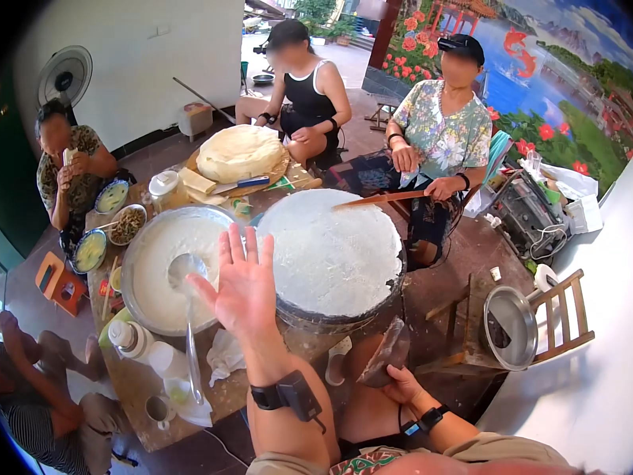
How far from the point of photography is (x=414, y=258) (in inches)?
34.63

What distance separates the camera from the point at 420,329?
1.085 m

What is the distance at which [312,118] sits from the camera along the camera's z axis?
122.3 centimetres

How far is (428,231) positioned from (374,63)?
2.741 metres

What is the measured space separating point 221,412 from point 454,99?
122.6 centimetres

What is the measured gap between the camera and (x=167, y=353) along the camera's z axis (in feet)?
1.303

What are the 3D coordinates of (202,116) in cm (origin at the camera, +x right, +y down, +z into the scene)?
(-94.8, -99.7, 166.4)

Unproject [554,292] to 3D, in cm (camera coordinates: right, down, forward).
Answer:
(88.4, 19.3, 55.9)

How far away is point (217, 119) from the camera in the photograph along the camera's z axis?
1927 mm

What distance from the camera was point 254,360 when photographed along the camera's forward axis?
27.8 cm

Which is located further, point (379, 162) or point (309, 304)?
point (379, 162)

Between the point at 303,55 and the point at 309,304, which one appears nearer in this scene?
the point at 309,304

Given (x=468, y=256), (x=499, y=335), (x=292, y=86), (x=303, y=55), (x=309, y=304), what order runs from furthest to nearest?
(x=468, y=256), (x=292, y=86), (x=303, y=55), (x=499, y=335), (x=309, y=304)

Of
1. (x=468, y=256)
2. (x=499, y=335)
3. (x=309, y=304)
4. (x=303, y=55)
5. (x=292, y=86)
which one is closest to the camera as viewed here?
(x=309, y=304)

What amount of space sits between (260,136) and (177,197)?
478 millimetres

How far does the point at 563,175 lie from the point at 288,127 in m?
2.096

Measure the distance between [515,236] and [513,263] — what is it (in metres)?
0.215

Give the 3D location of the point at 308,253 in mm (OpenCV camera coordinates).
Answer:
(-18, 36, 545)

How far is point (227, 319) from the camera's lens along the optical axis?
276 mm

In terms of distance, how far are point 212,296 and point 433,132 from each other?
901mm

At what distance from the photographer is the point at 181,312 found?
489mm

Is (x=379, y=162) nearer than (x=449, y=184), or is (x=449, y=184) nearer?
(x=449, y=184)

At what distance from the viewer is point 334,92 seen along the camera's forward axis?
101.9 cm
